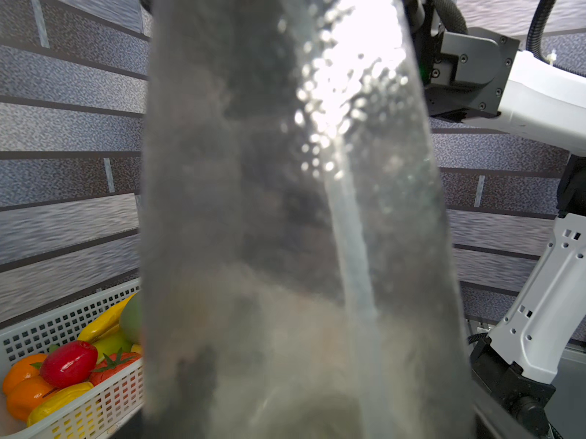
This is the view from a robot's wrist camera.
(1) Which of pixel column 85, row 158 and pixel column 488, row 96 is at the greater distance from the camera?
A: pixel column 85, row 158
B: pixel column 488, row 96
Solution: A: pixel column 85, row 158
(2) Which one is closer to the lens, pixel column 530, row 102 or pixel column 32, row 124, in this image?
A: pixel column 530, row 102
B: pixel column 32, row 124
Solution: A: pixel column 530, row 102
(3) Estimate the camera's range to pixel column 432, row 65.
A: 3.9 cm
B: 40.1 cm
C: 8.5 cm
D: 18.5 cm
Solution: D: 18.5 cm
(4) Compute the norm of the vector from pixel column 432, row 65 to pixel column 530, row 102.
A: 3.3 cm
B: 10.4 cm
C: 5.9 cm
Solution: B: 10.4 cm
